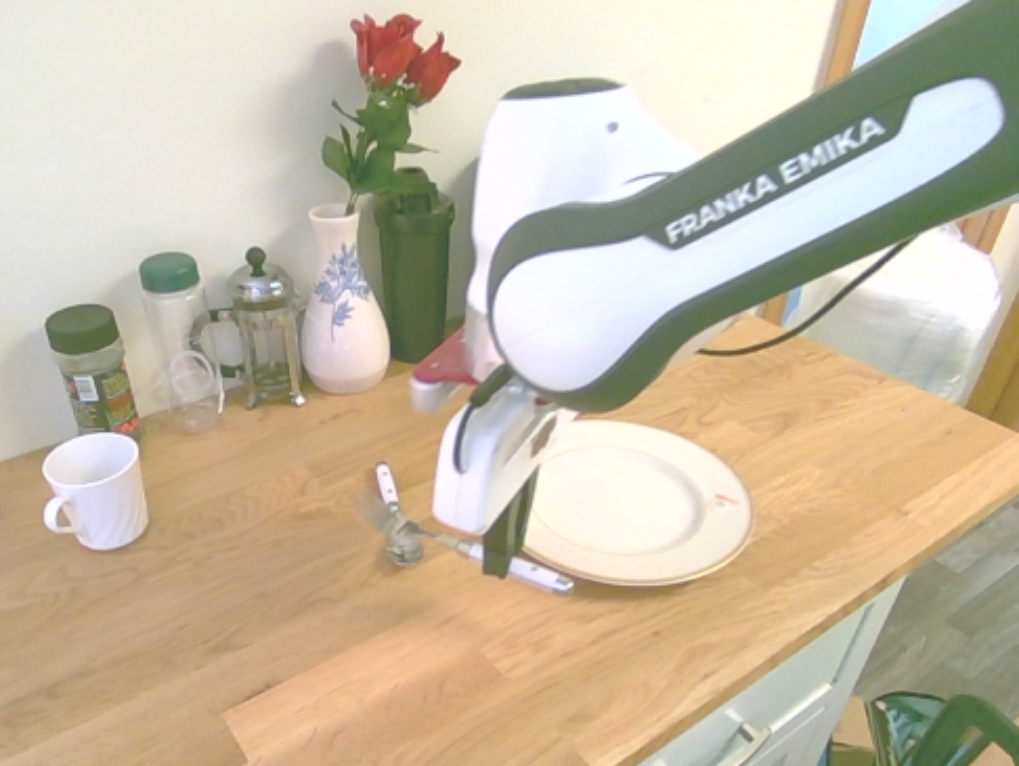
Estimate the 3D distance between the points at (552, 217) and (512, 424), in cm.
16.5
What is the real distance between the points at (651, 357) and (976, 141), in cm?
13.3
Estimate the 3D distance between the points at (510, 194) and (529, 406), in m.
0.136
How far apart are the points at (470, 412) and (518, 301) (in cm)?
11.6
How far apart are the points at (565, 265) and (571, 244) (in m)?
0.009
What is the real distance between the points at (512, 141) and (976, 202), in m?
0.231
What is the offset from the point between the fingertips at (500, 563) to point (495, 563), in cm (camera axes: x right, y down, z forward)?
-0.5, -0.1, -1.3
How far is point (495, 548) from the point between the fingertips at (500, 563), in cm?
2.9
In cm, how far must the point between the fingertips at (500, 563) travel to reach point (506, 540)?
4.3
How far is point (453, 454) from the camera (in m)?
0.487
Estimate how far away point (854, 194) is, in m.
0.293
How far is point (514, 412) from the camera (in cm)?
51.5
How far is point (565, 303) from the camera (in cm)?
36.2
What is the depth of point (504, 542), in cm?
61.8
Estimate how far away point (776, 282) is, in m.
0.319
